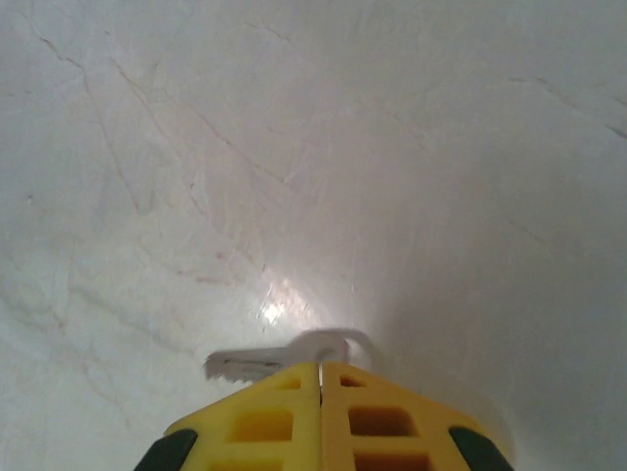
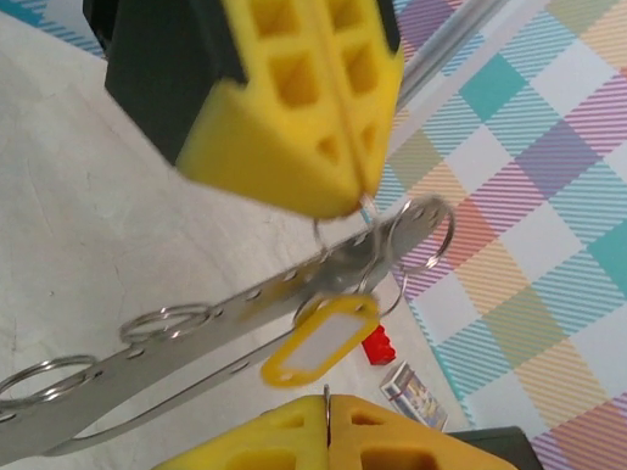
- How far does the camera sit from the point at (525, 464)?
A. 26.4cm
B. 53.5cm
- B. 53.5cm
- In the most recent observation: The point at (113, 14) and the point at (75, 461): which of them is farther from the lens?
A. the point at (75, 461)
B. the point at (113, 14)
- A. the point at (75, 461)
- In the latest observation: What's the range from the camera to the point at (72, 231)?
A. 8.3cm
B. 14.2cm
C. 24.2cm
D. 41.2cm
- D. 41.2cm
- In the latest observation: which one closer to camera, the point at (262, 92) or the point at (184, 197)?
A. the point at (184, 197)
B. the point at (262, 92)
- B. the point at (262, 92)
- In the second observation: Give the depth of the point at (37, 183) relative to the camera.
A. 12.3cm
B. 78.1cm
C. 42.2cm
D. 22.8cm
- C. 42.2cm
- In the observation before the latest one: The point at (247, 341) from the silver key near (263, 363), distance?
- 0.8cm
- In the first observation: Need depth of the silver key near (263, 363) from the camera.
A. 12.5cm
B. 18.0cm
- A. 12.5cm
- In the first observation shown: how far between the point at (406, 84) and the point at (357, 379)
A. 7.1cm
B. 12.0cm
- A. 7.1cm
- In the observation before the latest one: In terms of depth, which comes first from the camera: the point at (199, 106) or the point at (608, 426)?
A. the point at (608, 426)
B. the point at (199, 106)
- A. the point at (608, 426)
